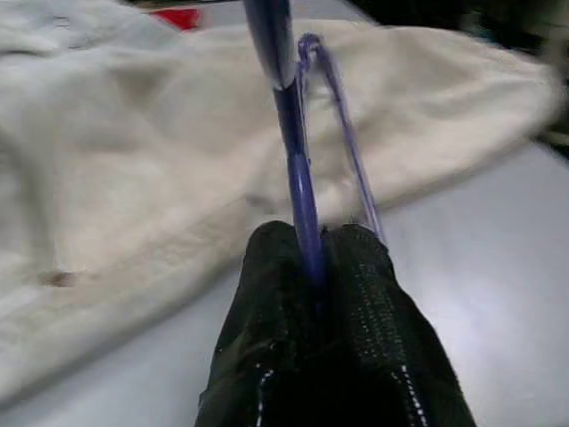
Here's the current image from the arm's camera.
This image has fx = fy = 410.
| nearest pick (the surface at (27, 138), the surface at (370, 295)) | The surface at (370, 295). |
| relative depth the surface at (64, 137) wrt the surface at (437, 309) | 29 millimeters. |
| the surface at (145, 113) depth from viewpoint | 228 millimeters. |
| distance camera to the surface at (452, 144) | 260 millimeters. |
| the surface at (549, 122) depth (from camera) | 268 millimeters. |
| distance between the surface at (437, 309) and the surface at (370, 295) | 117 millimeters. |
